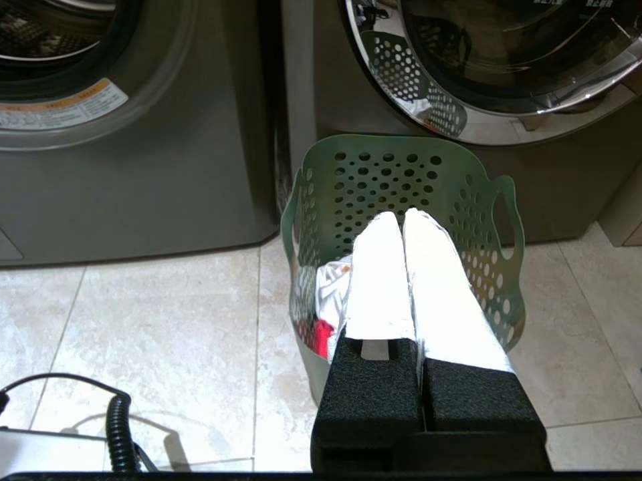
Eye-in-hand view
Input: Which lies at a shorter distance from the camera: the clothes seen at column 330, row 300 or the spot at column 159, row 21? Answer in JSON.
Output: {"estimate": "spot at column 159, row 21"}
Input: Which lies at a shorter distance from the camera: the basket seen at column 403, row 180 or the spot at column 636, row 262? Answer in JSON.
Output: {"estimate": "basket seen at column 403, row 180"}
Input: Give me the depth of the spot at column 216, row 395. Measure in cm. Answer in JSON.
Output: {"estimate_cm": 72.8}
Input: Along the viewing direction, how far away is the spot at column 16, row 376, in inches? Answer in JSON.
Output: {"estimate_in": 29.6}
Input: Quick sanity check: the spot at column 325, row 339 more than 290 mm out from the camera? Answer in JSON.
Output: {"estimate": true}
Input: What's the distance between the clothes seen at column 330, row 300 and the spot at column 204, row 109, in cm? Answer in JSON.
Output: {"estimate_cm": 35.5}
